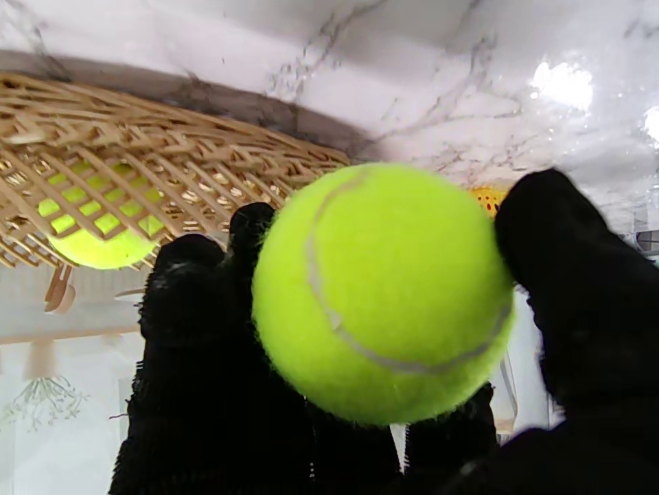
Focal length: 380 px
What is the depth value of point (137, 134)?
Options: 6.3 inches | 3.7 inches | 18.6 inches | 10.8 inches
6.3 inches
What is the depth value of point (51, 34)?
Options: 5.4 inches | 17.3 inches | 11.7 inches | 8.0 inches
5.4 inches
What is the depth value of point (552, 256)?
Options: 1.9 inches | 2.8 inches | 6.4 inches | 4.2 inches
2.8 inches
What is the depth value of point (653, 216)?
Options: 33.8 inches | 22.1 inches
22.1 inches
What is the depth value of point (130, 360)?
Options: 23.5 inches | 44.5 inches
23.5 inches
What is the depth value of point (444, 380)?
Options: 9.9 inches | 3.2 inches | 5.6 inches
3.2 inches
